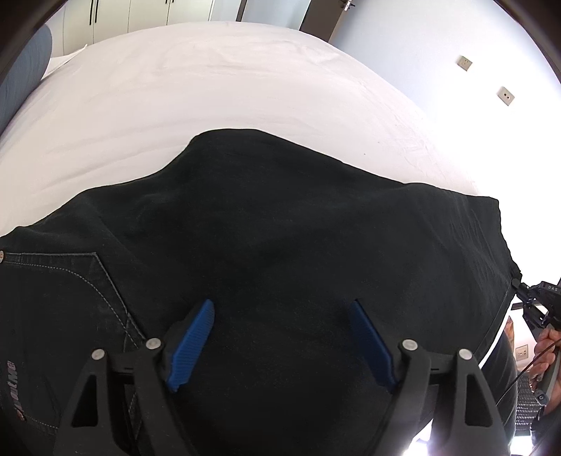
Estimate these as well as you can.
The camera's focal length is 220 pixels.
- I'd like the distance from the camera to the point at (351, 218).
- 7.0 in
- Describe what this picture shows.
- A pair of black jeans is spread over a white-covered bed, with gripper fingers with blue pads in the foreground and a person's hand holding another gripper device at the right edge.
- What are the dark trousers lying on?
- A white bed sheet.
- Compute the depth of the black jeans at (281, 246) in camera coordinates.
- 6.2 in
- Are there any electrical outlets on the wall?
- Yes, there are.
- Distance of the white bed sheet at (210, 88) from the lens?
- 11.0 in
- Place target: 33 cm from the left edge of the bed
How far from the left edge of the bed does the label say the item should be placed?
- The label says it should be placed 33 cm from the left edge of the bed.
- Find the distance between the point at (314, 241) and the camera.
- 6.5 in
